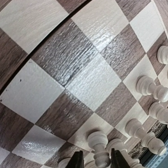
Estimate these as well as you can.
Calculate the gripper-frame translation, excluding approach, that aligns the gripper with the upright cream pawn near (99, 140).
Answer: 0.2 cm to the right; 0.7 cm up.
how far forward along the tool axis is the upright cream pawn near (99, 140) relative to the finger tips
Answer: 1.0 cm.
